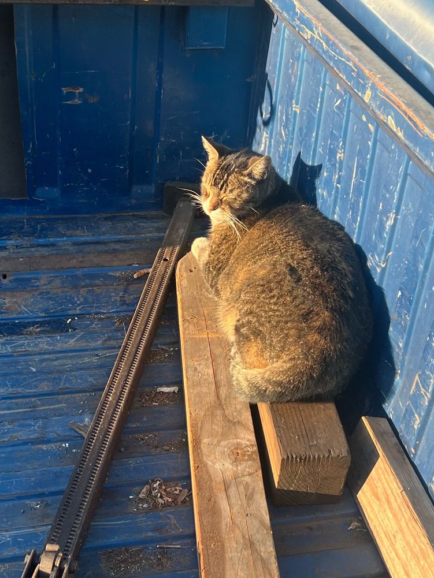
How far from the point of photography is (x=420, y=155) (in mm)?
1886

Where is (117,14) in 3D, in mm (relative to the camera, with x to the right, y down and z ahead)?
(-404, -1111, 3111)

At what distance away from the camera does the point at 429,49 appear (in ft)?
6.89

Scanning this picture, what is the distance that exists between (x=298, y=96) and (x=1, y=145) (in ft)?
4.51

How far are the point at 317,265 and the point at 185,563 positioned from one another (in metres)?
0.93

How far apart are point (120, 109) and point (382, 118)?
149 centimetres

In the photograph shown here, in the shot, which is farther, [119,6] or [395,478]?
[119,6]

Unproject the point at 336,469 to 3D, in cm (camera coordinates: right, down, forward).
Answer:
(33, 50, 217)

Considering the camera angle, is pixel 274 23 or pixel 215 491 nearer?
pixel 215 491

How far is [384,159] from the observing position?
2.21m

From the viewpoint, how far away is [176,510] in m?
2.25

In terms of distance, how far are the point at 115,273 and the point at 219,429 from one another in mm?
1042

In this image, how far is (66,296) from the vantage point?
302 centimetres

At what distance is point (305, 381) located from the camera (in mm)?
2287

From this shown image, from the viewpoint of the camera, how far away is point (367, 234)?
237cm

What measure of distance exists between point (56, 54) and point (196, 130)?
2.21 ft

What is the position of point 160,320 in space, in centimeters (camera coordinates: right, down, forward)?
(-21, 12, 294)

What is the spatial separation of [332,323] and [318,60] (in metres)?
0.94

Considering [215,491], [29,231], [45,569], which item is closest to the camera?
[45,569]

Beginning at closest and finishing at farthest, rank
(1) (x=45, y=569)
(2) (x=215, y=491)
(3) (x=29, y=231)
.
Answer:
1. (1) (x=45, y=569)
2. (2) (x=215, y=491)
3. (3) (x=29, y=231)

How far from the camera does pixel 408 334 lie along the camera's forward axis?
212 centimetres

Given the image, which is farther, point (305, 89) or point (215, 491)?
point (305, 89)

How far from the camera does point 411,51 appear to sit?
7.16ft
